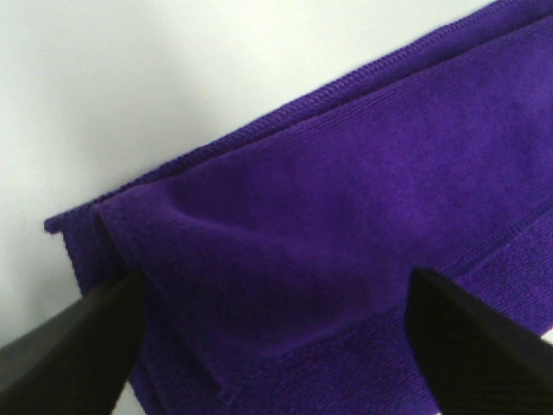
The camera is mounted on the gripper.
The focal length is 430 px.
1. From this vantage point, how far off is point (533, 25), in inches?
8.1 inches
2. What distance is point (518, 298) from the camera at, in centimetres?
18.0 centimetres
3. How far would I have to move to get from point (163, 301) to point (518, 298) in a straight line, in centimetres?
14.5 centimetres
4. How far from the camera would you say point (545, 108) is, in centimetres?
19.9 centimetres
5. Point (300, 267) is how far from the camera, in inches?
5.8 inches
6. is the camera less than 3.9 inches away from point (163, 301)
No
